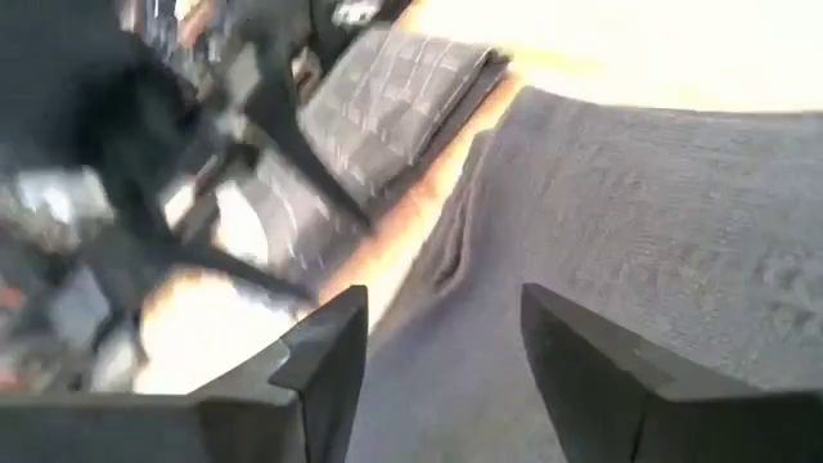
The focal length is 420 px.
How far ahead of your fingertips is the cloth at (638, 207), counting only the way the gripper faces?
About 6.4 cm.
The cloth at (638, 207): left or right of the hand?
Right.
